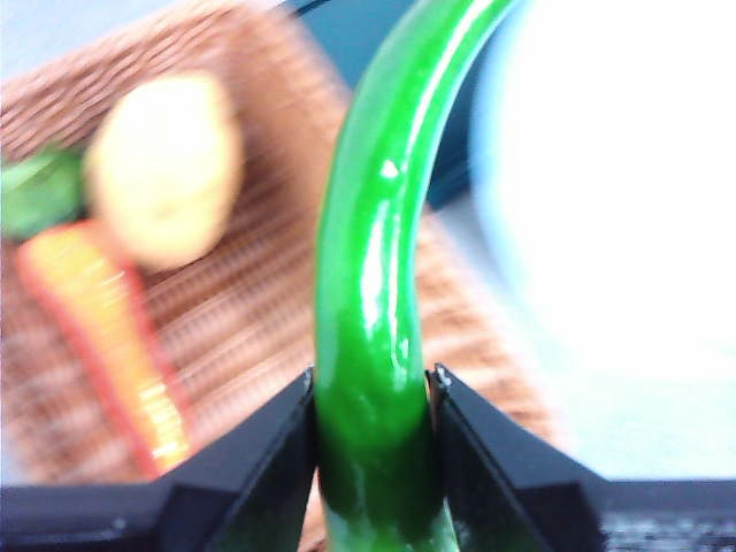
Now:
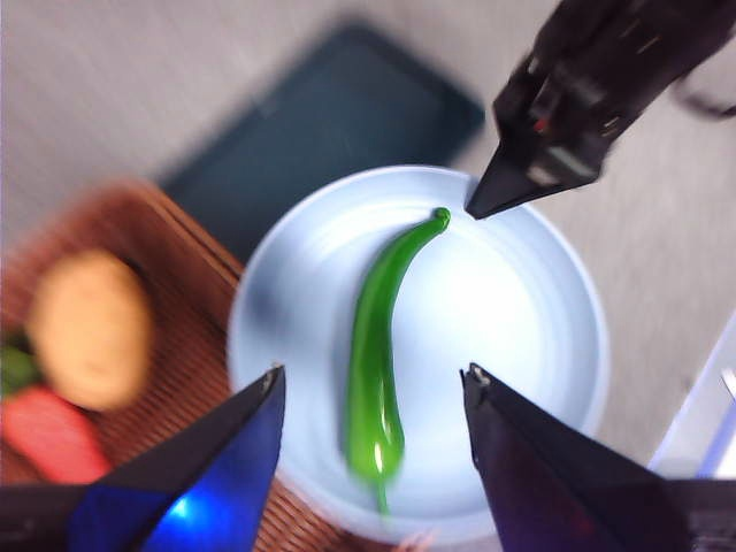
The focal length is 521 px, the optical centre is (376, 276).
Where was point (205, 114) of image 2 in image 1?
out of view
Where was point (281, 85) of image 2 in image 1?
out of view
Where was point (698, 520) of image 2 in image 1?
on the gripper
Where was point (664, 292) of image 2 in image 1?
out of view
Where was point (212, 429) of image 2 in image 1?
on the gripper
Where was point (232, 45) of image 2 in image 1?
out of view
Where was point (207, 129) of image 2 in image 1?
out of view
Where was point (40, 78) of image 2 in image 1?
out of view
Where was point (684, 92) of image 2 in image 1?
out of view
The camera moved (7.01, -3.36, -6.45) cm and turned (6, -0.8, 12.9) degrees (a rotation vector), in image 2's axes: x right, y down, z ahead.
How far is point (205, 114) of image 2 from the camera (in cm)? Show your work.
Match in image 1: out of view, so can't triangulate
Estimated depth ≈ 43.7 cm
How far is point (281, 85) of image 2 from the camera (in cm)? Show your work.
Match in image 1: out of view, so can't triangulate
Estimated depth ≈ 44.6 cm
